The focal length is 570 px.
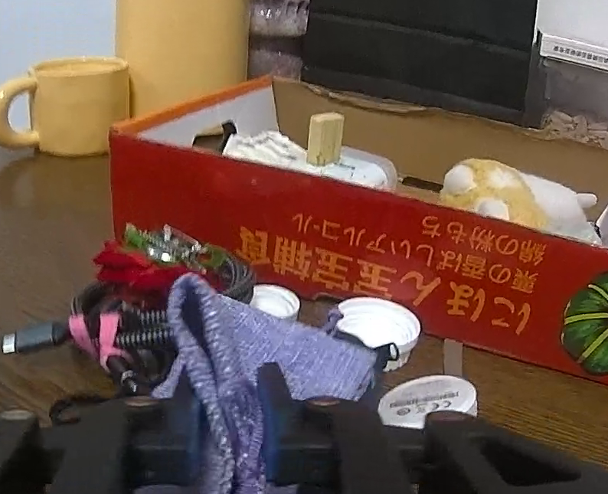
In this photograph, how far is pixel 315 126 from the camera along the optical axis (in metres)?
0.355

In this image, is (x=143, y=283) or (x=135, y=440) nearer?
(x=135, y=440)

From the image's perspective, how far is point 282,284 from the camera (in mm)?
302

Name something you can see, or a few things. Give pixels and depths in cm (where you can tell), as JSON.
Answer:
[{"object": "red cardboard box", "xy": [389, 253], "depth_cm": 27.1}, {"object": "purple woven cloth", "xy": [236, 368]}, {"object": "plush toy", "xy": [511, 192], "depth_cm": 33.2}]

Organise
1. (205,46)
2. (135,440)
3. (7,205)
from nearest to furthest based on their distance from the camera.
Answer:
(135,440) < (7,205) < (205,46)

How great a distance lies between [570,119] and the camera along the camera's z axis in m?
0.533

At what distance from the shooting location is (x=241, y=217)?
0.293 metres

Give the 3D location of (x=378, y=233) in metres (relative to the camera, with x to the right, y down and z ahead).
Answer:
(0.035, -0.006, 0.269)

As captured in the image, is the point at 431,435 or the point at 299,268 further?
the point at 299,268

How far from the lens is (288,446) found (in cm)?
8.6

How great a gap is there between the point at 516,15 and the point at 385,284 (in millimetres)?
377

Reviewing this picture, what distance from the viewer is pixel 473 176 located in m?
0.352

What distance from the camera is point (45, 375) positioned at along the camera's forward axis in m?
0.223

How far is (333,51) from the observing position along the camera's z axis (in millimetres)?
611

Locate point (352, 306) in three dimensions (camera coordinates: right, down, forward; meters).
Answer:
(0.023, 0.028, 0.270)

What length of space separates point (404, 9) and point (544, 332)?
1.374 ft

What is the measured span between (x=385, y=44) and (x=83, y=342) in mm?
474

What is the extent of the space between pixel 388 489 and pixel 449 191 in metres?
0.314
